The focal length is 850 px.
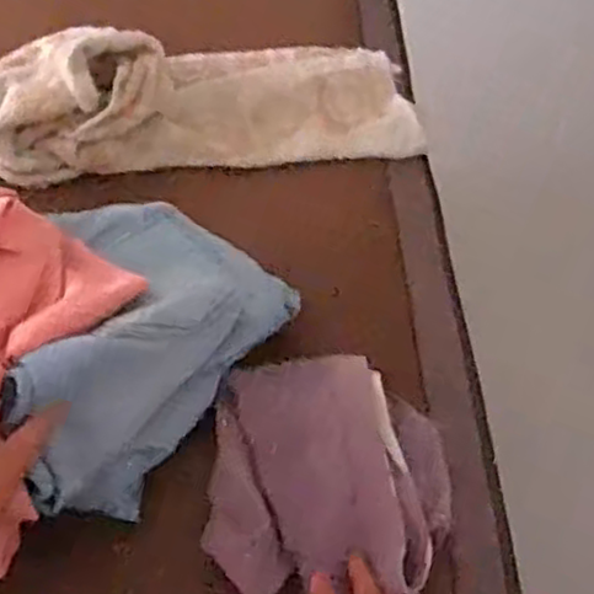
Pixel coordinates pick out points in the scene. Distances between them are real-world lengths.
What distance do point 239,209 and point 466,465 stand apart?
29.5 centimetres

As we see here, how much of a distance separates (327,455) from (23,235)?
259mm

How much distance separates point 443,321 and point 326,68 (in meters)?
0.288

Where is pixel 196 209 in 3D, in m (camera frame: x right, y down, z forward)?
(-0.088, -0.076, 0.754)

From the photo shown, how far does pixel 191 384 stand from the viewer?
62.2cm

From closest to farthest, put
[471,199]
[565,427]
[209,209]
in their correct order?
[209,209], [565,427], [471,199]

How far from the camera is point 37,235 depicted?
595 mm

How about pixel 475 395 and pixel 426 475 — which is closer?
pixel 426 475

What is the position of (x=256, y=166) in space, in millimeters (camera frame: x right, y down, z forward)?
(-36, -117, 773)

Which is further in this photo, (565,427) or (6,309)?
(565,427)

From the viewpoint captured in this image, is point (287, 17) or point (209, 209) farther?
point (287, 17)

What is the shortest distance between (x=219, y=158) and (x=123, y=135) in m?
0.085

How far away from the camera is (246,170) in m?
0.772

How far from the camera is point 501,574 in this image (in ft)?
2.000

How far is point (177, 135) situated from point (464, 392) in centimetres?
34.4

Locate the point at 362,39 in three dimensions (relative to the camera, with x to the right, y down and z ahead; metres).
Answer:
(0.071, -0.280, 0.929)

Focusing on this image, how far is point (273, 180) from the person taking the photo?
0.777 meters

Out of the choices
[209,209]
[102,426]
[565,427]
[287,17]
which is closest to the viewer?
[102,426]

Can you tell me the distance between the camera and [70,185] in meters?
0.773

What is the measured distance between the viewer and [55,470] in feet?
1.821

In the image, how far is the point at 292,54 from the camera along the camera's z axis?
85.1cm

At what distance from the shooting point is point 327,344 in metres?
0.703

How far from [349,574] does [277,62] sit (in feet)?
1.645
